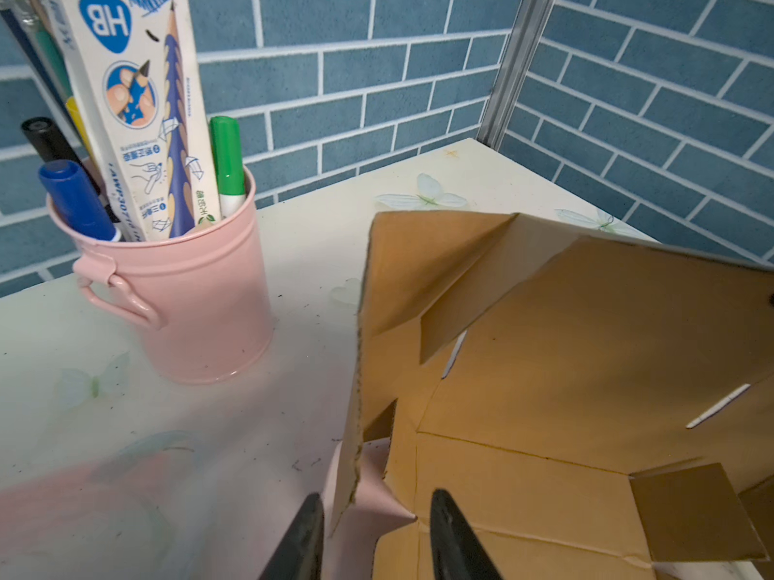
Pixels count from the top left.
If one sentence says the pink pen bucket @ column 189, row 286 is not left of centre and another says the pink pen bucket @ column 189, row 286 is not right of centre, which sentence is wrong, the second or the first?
The first.
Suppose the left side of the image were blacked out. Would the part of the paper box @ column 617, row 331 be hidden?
No.
